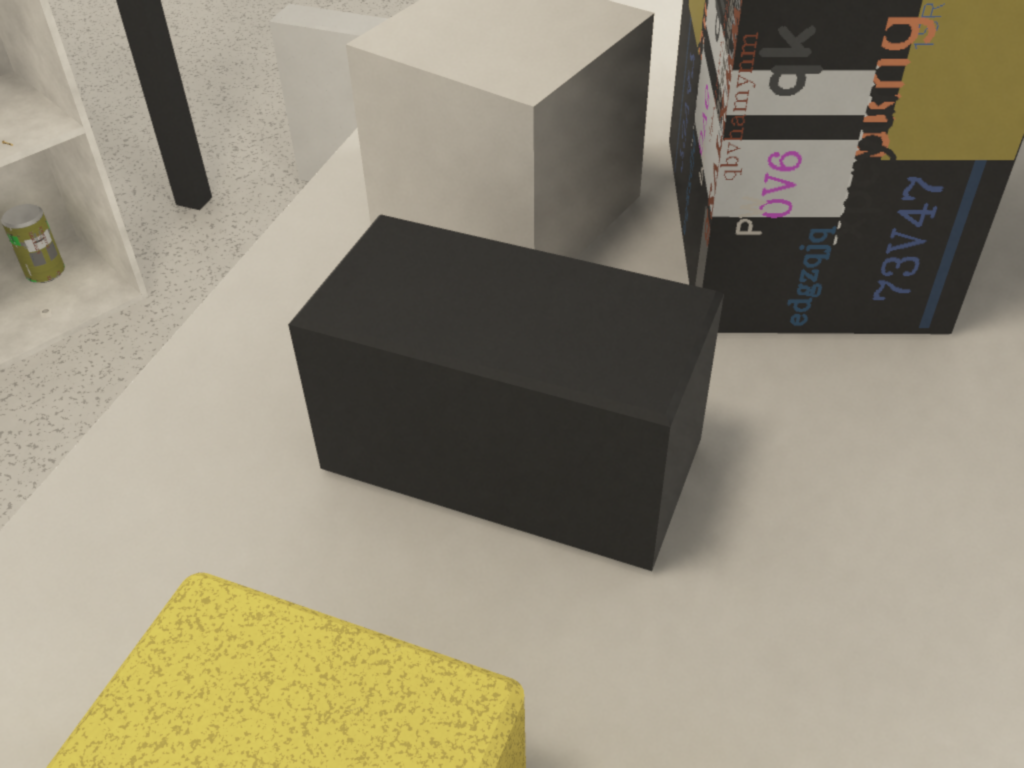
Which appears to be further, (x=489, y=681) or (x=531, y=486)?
(x=531, y=486)

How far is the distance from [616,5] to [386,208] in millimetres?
88

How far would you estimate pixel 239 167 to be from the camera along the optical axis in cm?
205.1

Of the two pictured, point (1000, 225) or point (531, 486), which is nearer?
point (531, 486)

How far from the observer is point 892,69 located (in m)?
0.229

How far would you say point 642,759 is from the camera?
0.199 meters

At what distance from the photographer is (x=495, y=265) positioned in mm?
229

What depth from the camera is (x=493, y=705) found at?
165 millimetres

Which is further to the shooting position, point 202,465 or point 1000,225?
point 1000,225

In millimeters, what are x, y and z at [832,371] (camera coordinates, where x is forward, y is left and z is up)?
(273, -84, 3)

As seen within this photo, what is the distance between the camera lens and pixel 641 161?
32.2 centimetres

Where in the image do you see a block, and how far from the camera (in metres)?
(510,383), 0.204 metres

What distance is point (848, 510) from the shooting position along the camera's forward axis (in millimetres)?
241

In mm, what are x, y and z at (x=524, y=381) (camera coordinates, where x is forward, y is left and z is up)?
(204, -2, 0)

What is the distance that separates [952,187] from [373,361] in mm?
144

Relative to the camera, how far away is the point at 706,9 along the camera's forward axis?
0.269 m

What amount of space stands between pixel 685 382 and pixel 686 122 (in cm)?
13.1

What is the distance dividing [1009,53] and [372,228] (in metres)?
0.144
